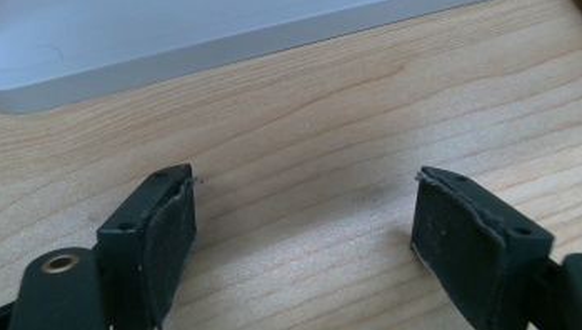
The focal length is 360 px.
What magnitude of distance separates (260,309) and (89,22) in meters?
0.126

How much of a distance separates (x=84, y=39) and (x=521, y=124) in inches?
6.44

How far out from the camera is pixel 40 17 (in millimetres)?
138

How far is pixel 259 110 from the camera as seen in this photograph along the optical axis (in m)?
0.129

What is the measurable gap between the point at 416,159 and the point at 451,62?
0.165ft

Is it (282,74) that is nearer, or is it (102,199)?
(102,199)

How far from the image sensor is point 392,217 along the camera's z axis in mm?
111

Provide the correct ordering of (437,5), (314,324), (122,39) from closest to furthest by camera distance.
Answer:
(314,324), (122,39), (437,5)

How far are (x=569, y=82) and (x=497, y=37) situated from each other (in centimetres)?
3.2

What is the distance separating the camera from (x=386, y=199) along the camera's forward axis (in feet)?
0.374

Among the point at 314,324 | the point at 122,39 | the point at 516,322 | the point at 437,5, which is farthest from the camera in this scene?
the point at 437,5

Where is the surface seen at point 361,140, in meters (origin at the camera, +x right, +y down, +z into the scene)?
(0.024, -0.008, 0.125)

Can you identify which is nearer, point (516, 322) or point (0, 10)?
point (516, 322)

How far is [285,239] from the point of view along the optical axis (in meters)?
0.106

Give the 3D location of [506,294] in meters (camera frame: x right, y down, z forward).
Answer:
(0.038, 0.023, 0.066)

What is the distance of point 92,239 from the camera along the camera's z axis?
0.337 feet

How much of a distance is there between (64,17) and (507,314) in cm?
17.1

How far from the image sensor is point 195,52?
0.435 feet

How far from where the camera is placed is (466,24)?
0.159m

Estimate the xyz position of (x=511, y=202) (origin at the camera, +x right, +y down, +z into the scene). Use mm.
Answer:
(68, 12, 116)

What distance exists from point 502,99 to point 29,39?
0.179 meters

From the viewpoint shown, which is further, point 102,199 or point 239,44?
point 239,44

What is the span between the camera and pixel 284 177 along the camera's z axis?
0.116 meters
